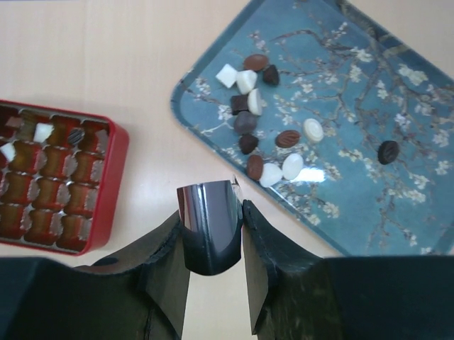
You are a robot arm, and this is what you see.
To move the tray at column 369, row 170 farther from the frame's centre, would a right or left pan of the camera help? left
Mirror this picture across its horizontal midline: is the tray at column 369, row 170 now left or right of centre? right
